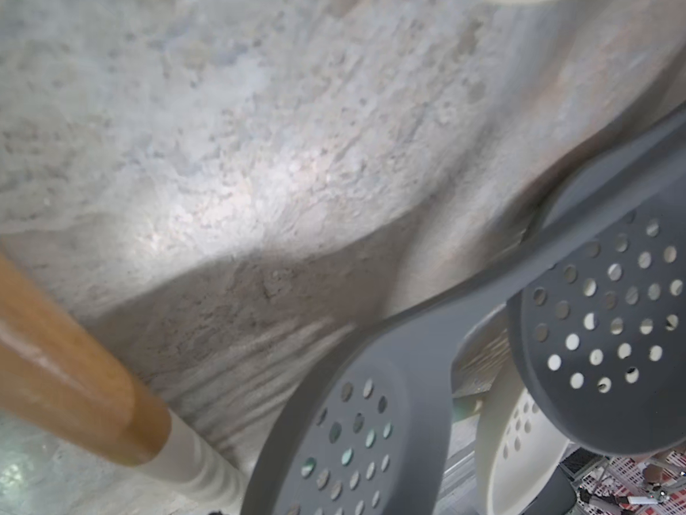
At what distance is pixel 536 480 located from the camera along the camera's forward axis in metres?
0.253

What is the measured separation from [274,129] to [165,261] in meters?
0.031

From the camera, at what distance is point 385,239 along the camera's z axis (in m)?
0.114

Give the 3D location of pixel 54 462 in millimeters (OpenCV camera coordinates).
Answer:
(-69, 46, 76)

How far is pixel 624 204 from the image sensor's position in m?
0.138

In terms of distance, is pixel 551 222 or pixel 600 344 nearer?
pixel 551 222

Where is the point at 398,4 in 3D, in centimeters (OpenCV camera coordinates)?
(0.8, -4.1, 7.7)

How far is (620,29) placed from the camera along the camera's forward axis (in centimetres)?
12.9

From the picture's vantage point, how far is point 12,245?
0.050m

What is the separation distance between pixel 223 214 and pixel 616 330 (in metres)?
0.162

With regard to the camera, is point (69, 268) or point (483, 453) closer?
point (69, 268)

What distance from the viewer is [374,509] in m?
0.138

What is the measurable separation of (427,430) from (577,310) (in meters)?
0.069

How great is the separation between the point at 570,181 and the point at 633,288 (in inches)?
2.19

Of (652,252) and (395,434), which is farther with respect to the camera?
(652,252)

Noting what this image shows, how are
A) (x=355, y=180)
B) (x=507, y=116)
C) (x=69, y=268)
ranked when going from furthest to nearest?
1. (x=507, y=116)
2. (x=355, y=180)
3. (x=69, y=268)

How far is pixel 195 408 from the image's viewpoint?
0.327 feet

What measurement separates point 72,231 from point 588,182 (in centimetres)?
15.0

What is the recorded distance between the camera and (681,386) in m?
0.180

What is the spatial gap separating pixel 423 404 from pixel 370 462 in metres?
0.027

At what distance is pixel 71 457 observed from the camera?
0.257 ft

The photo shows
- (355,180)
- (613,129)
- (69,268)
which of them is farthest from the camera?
(613,129)

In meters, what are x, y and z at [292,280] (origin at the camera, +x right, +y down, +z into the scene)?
(-0.013, 0.006, 0.098)
